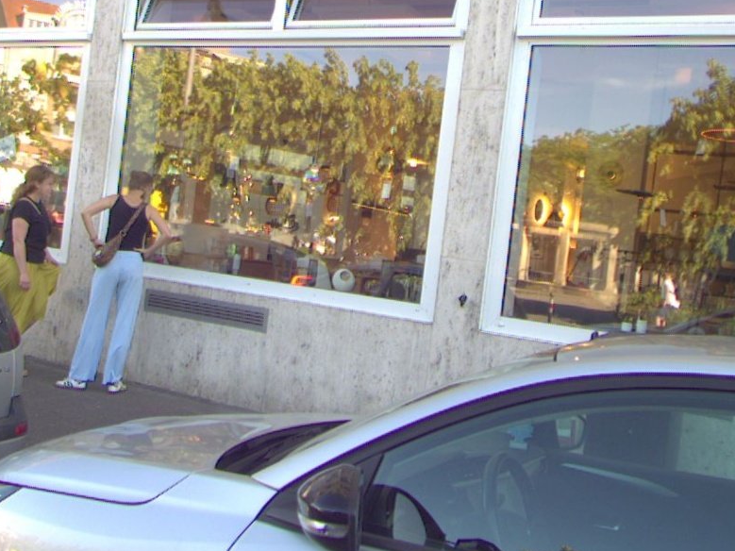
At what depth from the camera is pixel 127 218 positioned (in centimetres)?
733

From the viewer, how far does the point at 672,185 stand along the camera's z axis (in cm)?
1933

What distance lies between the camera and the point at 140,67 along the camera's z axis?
27.2 ft

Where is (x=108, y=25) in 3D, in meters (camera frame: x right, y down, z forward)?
(-2.30, -2.14, 8.11)

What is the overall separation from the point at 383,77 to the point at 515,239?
20.7ft

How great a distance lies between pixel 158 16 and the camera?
8429mm

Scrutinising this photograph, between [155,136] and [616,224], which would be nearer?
[155,136]

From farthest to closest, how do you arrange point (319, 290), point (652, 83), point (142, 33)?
point (652, 83), point (142, 33), point (319, 290)

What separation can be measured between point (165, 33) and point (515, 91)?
3.18 m

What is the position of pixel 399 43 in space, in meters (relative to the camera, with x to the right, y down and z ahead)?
(0.23, -1.65, 6.86)

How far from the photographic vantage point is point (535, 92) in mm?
6716

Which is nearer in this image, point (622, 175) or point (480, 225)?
point (480, 225)

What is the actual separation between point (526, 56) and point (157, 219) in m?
3.09

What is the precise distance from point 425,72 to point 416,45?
19.8ft

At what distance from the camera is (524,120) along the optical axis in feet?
21.0

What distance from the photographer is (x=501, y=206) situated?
650 centimetres

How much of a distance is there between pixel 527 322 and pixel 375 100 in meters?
6.42

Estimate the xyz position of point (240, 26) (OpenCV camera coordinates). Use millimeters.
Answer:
(-1057, -1975, 7591)

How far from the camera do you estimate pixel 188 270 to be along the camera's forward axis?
8.03 meters

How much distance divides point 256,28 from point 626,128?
5.65m

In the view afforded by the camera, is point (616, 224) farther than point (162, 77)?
Yes

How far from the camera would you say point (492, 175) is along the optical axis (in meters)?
6.47

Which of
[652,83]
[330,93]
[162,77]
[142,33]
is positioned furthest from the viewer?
[330,93]
